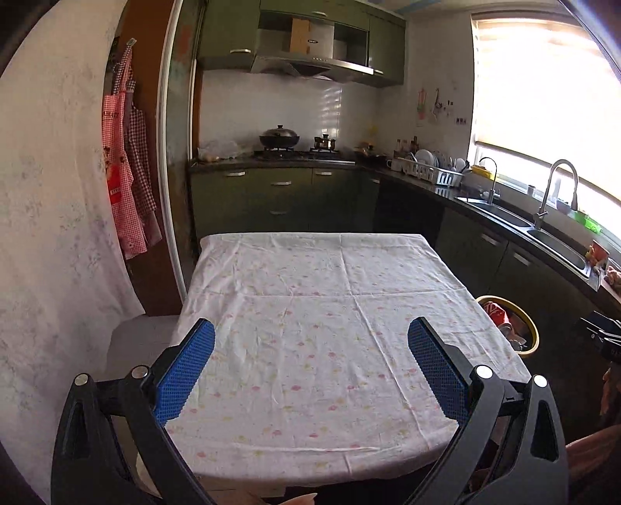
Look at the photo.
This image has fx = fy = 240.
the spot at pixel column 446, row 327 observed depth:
0.37 meters
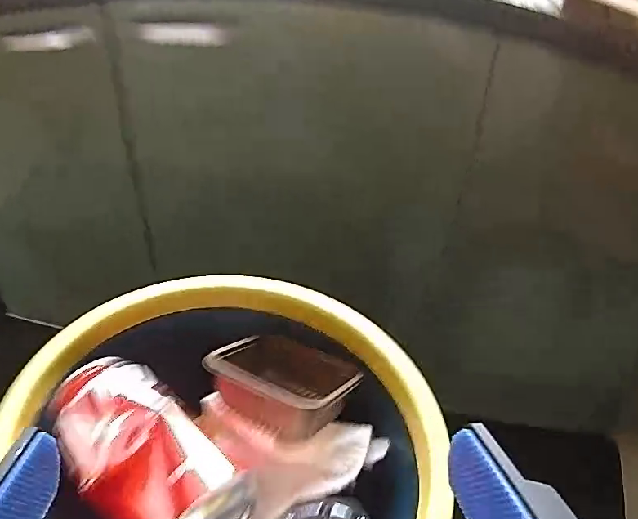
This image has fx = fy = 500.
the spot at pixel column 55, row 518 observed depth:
0.22 meters
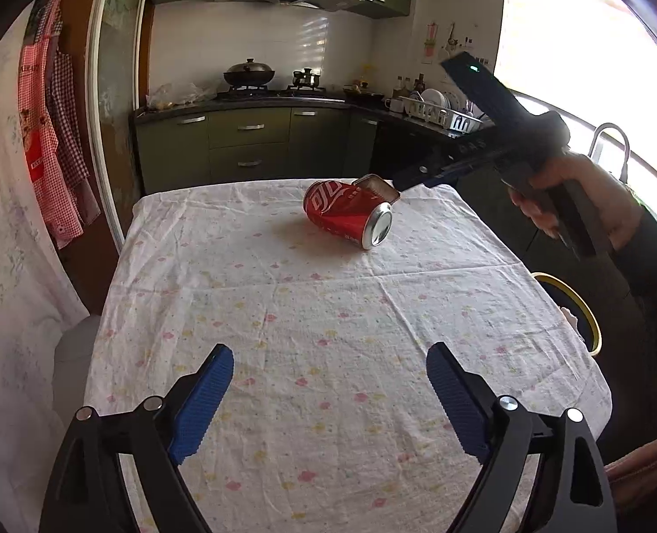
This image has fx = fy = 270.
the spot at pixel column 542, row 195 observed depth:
0.18 meters
